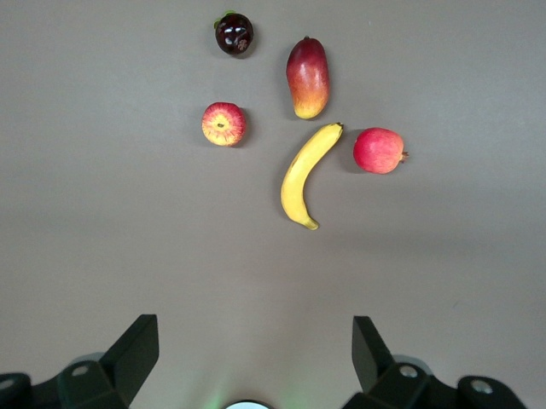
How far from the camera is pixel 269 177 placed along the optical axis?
0.602m

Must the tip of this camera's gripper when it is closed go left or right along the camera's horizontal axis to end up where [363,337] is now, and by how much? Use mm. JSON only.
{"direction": "right", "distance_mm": 44}

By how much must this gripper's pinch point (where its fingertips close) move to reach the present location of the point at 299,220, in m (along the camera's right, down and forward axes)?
(0.052, -0.041, 0.425)

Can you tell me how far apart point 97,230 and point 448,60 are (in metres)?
0.703

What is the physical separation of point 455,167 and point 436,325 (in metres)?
0.308

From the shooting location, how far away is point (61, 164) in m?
0.617

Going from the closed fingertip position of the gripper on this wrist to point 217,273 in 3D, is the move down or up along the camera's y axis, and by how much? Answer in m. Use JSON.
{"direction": "down", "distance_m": 0.067}

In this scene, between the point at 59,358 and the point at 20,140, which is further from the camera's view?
the point at 59,358

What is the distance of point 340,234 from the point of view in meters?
0.616

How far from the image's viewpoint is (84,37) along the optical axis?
1.863 feet

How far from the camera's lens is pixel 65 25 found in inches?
22.26

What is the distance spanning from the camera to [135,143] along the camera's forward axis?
0.602 metres

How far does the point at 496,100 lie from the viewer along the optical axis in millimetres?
551

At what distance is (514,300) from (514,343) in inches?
3.67

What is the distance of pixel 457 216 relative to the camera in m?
0.595

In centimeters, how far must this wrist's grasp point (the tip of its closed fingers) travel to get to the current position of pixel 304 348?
55.7

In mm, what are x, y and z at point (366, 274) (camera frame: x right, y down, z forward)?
(173, 127, 629)

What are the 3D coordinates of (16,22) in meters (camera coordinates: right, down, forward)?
(-0.447, -0.320, 0.569)

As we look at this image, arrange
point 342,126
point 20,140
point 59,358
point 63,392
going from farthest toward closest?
1. point 59,358
2. point 20,140
3. point 342,126
4. point 63,392

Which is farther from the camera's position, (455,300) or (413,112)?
(455,300)

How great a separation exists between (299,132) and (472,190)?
32.4 cm

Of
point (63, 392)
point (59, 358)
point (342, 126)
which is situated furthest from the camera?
point (59, 358)

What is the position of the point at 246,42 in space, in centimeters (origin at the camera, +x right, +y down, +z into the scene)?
(-4.7, -26.2, 52.0)

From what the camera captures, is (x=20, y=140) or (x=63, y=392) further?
(x=20, y=140)

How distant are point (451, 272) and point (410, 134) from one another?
27.1 centimetres

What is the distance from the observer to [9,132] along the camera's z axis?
0.609 metres

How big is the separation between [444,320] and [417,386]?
0.636m
